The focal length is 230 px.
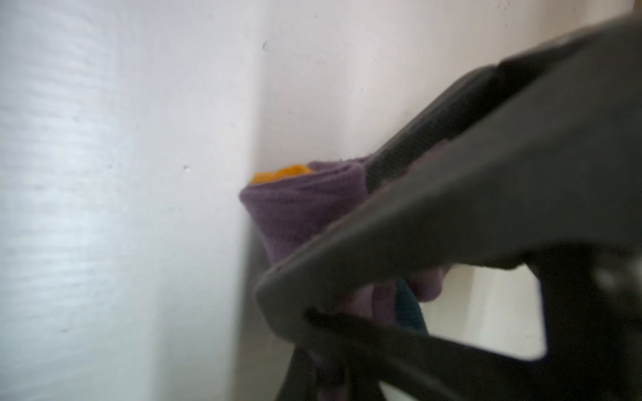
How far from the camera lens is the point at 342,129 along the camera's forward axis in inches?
4.16

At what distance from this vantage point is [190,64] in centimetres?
7.5

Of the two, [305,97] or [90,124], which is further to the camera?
[305,97]

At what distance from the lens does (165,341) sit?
81mm

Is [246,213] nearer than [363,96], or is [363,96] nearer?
[246,213]

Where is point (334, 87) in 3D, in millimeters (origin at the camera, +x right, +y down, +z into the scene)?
(3, -45, 102)

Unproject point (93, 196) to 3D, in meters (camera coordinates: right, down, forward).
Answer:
(-0.069, 0.001, 0.067)

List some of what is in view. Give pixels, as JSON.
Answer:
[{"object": "rolled purple sock", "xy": [295, 211]}]

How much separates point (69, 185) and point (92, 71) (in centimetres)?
3.1

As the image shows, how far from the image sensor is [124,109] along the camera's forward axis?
6.8 centimetres

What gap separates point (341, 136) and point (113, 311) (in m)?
0.103

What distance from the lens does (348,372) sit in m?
0.065

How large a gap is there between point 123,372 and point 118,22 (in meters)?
0.104

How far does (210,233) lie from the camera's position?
0.276 ft

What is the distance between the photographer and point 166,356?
0.082 metres

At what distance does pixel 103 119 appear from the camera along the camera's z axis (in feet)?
0.216

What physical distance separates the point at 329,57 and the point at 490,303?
24.5cm
